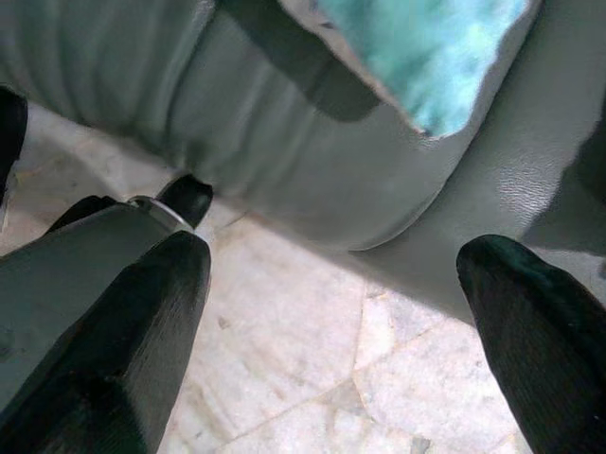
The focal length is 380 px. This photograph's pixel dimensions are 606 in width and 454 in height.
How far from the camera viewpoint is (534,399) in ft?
0.235

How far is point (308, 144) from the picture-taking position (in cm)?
20.4

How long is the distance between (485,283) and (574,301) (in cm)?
2.2

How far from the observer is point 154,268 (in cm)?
7.8

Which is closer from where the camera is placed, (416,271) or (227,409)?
(416,271)

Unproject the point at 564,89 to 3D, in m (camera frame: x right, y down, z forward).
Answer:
(0.150, -0.078, 0.222)

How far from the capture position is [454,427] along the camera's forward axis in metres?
0.736

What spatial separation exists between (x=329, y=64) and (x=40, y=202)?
1.980ft

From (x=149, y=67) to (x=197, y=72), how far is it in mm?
22

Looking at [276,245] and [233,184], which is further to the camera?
[276,245]

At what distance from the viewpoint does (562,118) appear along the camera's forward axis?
223 millimetres

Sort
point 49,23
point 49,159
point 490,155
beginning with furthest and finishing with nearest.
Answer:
1. point 49,159
2. point 490,155
3. point 49,23

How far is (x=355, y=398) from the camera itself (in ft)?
2.276

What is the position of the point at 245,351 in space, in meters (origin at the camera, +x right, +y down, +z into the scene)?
(-0.103, 0.221, 0.668)

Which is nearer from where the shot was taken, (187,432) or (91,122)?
(91,122)

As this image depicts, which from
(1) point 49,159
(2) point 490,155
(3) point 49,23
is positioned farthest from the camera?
(1) point 49,159

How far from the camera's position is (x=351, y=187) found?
0.222 m

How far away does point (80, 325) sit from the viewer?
6.3cm

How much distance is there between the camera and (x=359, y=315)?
67.7cm

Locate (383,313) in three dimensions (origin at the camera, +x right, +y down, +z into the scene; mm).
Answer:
(137, 156, 672)

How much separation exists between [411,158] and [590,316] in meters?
0.161

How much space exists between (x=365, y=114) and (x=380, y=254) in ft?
0.350

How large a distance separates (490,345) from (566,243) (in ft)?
0.626
